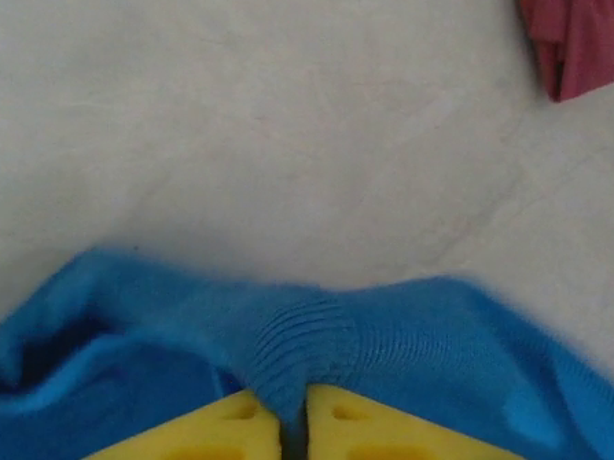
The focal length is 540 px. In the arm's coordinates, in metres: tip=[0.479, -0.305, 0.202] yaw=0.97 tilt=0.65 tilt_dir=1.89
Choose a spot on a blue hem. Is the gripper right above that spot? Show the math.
Blue hem: pixel (298, 345)
Spot straight below the gripper: (141, 308)
Error right in the picture ≈ 0.000 m
Error up in the picture ≈ 0.012 m (as if seen from straight overhead; perspective puts the point's pixel below the landing spot)
Picture right, in the arm's axes = (cos(yaw), sin(yaw)) = (cos(0.97), sin(0.97)) = (0.565, 0.825)
Picture up, in the arm's axes = (-sin(yaw), cos(yaw)) = (-0.825, 0.565)
Move = error right × picture right + error up × picture up = 0.000 × (0.565, 0.825) + 0.012 × (-0.825, 0.565) = (-0.010, 0.007) m
New position = tip + move = (0.479, -0.305) + (-0.010, 0.007) = (0.469, -0.298) m
Length of the move = √((-0.010)² + 0.007²) = 0.012 m
Lined up (within 0.02 m)? 0.012 < 0.02, so yes
